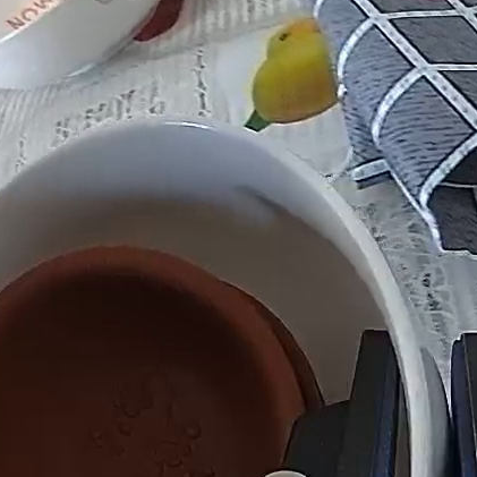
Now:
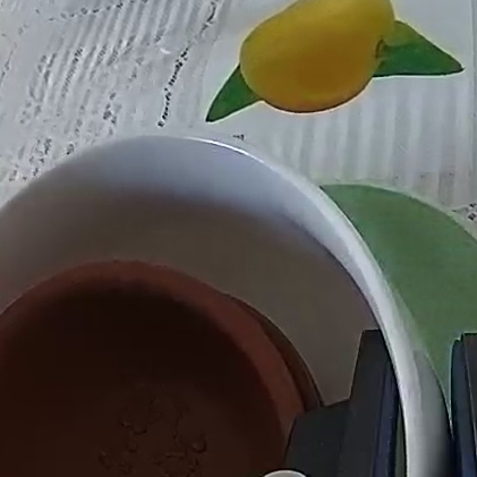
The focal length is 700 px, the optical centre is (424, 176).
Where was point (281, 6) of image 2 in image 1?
out of view
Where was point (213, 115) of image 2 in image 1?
out of view
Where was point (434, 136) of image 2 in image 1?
out of view
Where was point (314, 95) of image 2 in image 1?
out of view
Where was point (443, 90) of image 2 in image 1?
out of view
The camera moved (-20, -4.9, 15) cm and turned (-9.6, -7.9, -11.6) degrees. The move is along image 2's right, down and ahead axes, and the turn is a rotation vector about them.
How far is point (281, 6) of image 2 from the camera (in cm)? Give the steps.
In image 1: out of view, so can't triangulate
Estimated depth ~ 25.7 cm
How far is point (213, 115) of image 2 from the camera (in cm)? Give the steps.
In image 1: out of view, so can't triangulate
Estimated depth ~ 23.7 cm
